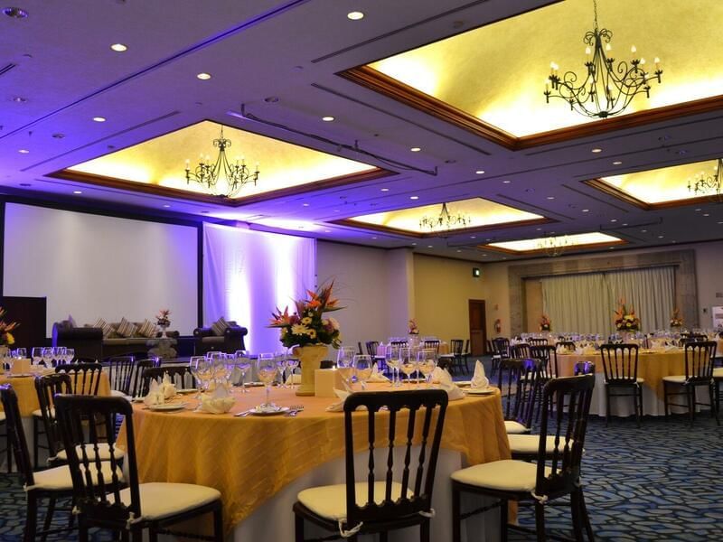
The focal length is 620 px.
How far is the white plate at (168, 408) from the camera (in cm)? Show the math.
Endpoints: (147, 408), (185, 405)
Real span: about 18.5 cm
Apparent span = sqrt((185 - 147)^2 + (408 - 405)^2) = 38 px
Depth = focal length * real span / apparent span = 620 * 18.5 / 38 = 301.8 cm
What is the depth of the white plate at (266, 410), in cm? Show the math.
Endpoints: (248, 411), (290, 410)
Real span: about 18.7 cm
Apparent span = sqrt((290 - 248)^2 + (411 - 410)^2) = 42 px
Depth = focal length * real span / apparent span = 620 * 18.7 / 42 = 276.0 cm
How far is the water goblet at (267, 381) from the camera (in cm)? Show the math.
Endpoints: (267, 353), (267, 409)
Real span: about 29.1 cm
Apparent span = 409 - 353 = 56 px
Depth = focal length * real span / apparent span = 620 * 29.1 / 56 = 322.2 cm
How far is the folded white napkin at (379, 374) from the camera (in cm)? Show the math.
Endpoints: (367, 379), (389, 379)
Real span: about 14.2 cm
Apparent span = 389 - 367 = 22 px
Depth = focal length * real span / apparent span = 620 * 14.2 / 22 = 400.2 cm
